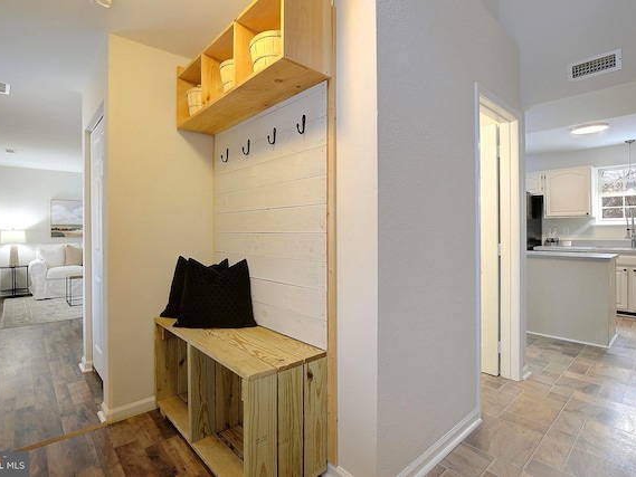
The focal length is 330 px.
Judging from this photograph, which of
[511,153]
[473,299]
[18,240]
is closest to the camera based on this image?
[473,299]

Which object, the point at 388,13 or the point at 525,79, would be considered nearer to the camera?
the point at 388,13

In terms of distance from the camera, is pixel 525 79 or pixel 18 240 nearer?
pixel 525 79

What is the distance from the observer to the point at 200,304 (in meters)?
1.90

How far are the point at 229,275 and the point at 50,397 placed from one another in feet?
5.40

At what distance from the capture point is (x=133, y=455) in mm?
1699

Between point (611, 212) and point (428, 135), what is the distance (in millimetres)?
5154

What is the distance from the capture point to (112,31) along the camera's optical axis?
195 cm

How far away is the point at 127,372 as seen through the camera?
2.04 meters

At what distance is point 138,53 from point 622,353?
15.1ft

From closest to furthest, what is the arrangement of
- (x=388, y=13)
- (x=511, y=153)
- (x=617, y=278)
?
(x=388, y=13), (x=511, y=153), (x=617, y=278)

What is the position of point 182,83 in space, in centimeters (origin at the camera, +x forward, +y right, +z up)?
(222, -91, 105)

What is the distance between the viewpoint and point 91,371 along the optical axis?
8.91ft

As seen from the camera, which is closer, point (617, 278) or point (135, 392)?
point (135, 392)

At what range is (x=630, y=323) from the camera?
4132 mm

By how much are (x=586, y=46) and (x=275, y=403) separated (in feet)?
10.4

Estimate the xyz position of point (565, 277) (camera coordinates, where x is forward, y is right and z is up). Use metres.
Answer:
(3.33, 2.42, -0.38)

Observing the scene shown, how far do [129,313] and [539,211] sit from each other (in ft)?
19.3

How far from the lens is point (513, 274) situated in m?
2.47

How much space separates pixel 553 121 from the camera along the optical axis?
10.0ft

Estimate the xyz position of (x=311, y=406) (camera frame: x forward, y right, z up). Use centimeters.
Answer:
(149, -3, -75)

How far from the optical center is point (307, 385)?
1482 millimetres

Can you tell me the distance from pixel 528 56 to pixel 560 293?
2.24 m
